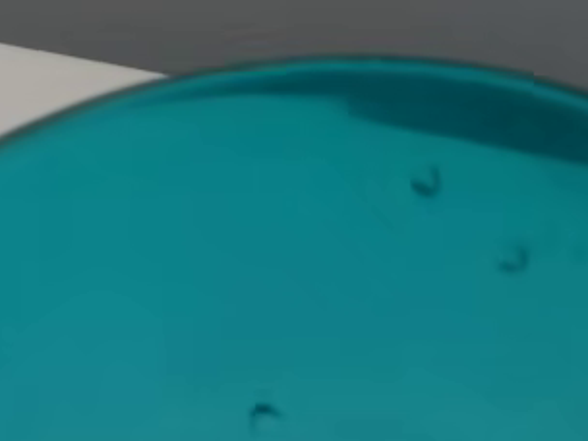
Q1. Tell me how far into the scene point (47,62) sits, measured from the camera. Give it in cm.
A1. From the lens, point (47,62) is about 28.7 cm away.

Q2. Tell me how far into the scene point (393,47) sits, measured from the camera. Give it in cm.
A2. From the lens, point (393,47) is about 43.5 cm away.

Q3. Tell me how far into the scene point (47,4) sits, measured from the camera. Give it in cm.
A3. From the lens, point (47,4) is about 48.0 cm away.

Q4. Tell me how far into the scene point (540,45) sits, measured from the camera. Give it in cm.
A4. From the lens, point (540,45) is about 41.0 cm away.

Q5. Tell me how far into the scene point (515,26) sits, measured from the camera. Give it in cm.
A5. From the lens, point (515,26) is about 40.8 cm away.

Q6. Tell me how far into the scene point (501,39) sits, measured from the camera. Give it in cm.
A6. From the lens, point (501,39) is about 41.4 cm away.

Q7. what is distance between point (47,4) and point (501,39)
Give it in cm.
A7. The straight-line distance between point (47,4) and point (501,39) is 19.0 cm.

